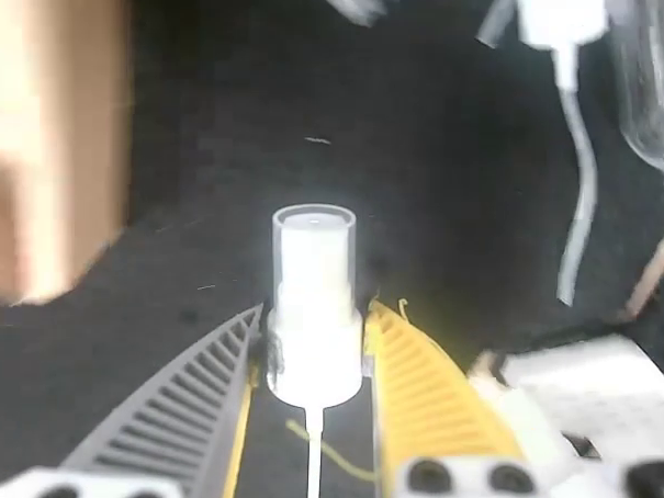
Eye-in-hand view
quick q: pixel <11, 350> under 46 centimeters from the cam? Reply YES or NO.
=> YES
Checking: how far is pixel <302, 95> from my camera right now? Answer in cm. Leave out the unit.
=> 17.8
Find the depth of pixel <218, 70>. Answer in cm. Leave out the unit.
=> 17.5
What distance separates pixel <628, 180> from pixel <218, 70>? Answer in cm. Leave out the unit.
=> 15.7
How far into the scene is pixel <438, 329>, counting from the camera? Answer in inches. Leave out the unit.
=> 8.7
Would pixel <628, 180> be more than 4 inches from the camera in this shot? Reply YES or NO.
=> YES
